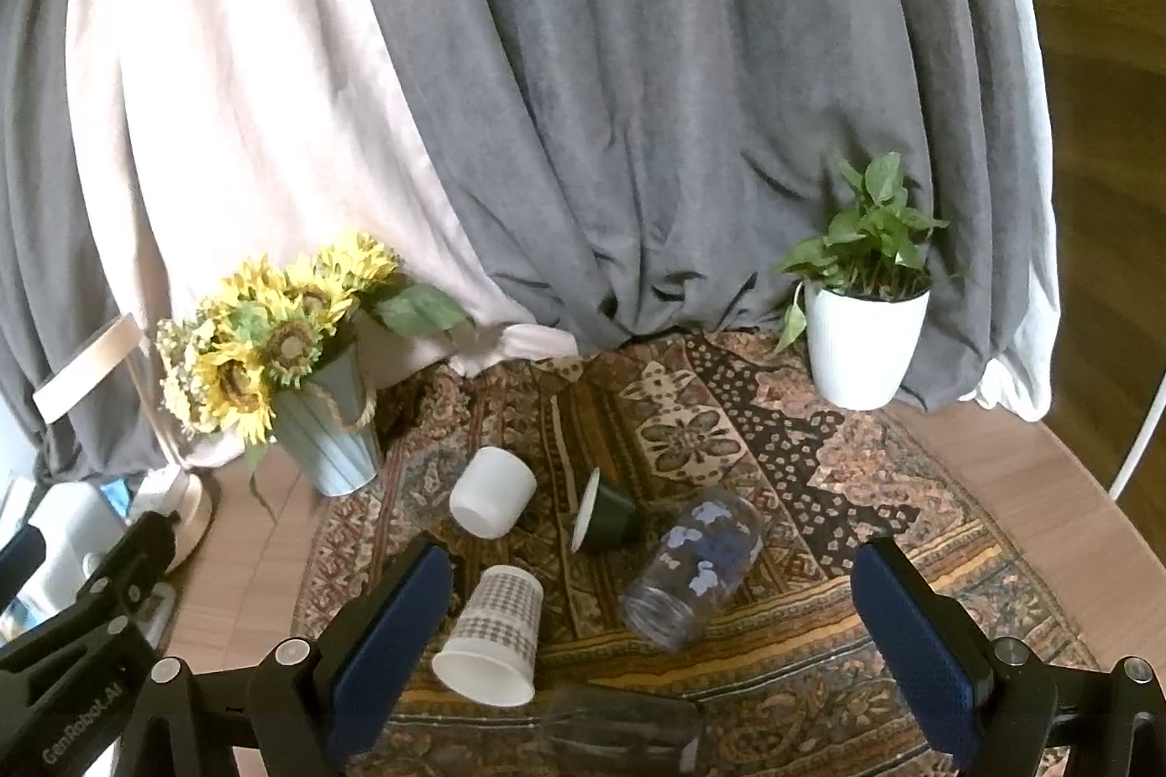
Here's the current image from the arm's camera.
In the picture, is the dark green cup seen at column 606, row 514 further left or further right than the sunflower pot seen at column 307, row 359?
Answer:
right
Taking the checked paper cup seen at column 494, row 640 as the fixed target, in which direction, right or left, must the patterned cloth seen at column 811, row 627 travel within the frame?
Answer:
left
The checked paper cup seen at column 494, row 640 is fixed in place. Closer to the camera or farther from it: which way does the white plant pot seen at column 866, row 342 have to go to reach it?
Answer:
closer
